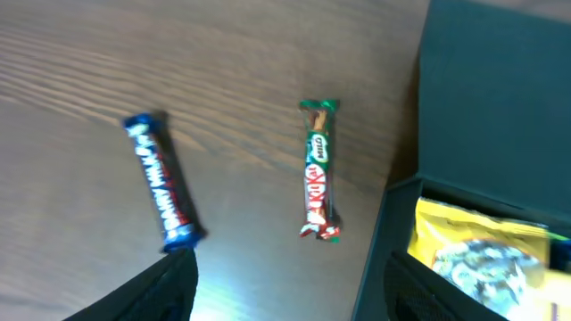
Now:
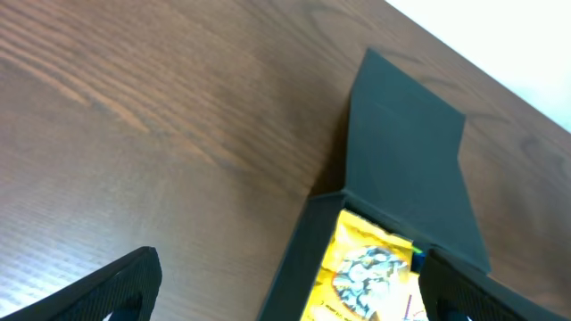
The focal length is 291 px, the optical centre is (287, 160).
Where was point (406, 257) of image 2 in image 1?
[535, 249]
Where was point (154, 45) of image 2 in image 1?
[198, 66]
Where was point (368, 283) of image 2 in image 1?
[484, 289]
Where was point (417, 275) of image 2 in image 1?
[561, 276]
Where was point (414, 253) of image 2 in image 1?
[555, 242]
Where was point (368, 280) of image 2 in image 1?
[482, 284]
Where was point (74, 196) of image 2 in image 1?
[156, 222]
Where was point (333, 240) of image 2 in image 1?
[415, 236]
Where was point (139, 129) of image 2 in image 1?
[198, 150]
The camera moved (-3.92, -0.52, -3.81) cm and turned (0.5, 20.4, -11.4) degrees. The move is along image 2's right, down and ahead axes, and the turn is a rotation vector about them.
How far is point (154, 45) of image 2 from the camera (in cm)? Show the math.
In image 1: (198, 66)
Lens distortion: small
With the camera's turn undone = (198, 66) rotated by (-0.5, -20.4, 11.4) degrees = (92, 21)
Disparity in x = 92 - 154 = -62 px
Pixels from centre = 92 - 287 = -195 px
Depth = (focal length × move right - pixels from centre × move ahead) / disparity = (291 × (-3.92) - (-195) × (-3.81)) / (-62) = (-1140.72 - 742.95) / (-62) = -1883.67 / (-62) = 30.4 cm
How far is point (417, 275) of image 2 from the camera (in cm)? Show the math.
In image 1: (561, 276)
Lens distortion: small
With the camera's turn undone = (561, 276) rotated by (-0.5, -20.4, 11.4) degrees = (390, 288)
Disparity in x = 390 - 417 = -27 px
Pixels from centre = 390 - 287 = 103 px
Depth = (focal length × move right - pixels from centre × move ahead) / disparity = (291 × (-3.92) - 103 × (-3.81)) / (-27) = (-1140.72 - (-392.43)) / (-27) = -748.29 / (-27) = 27.7 cm
